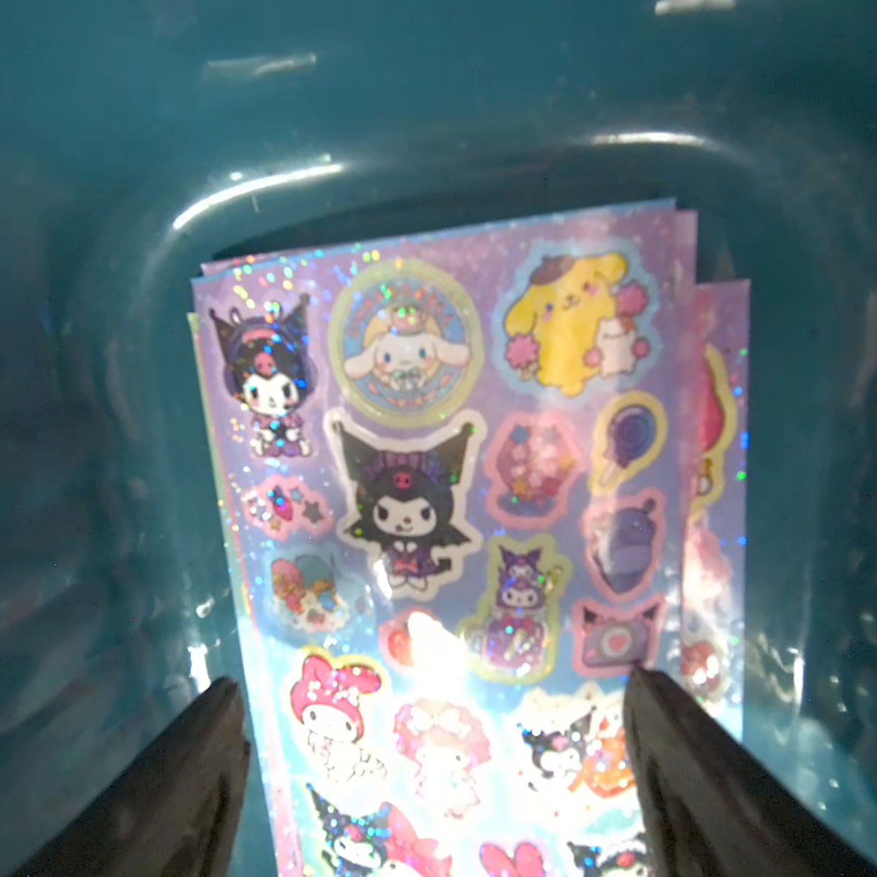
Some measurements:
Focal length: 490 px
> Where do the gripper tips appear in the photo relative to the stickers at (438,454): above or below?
below
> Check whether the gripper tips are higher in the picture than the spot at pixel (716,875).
yes
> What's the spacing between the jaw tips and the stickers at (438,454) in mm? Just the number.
46
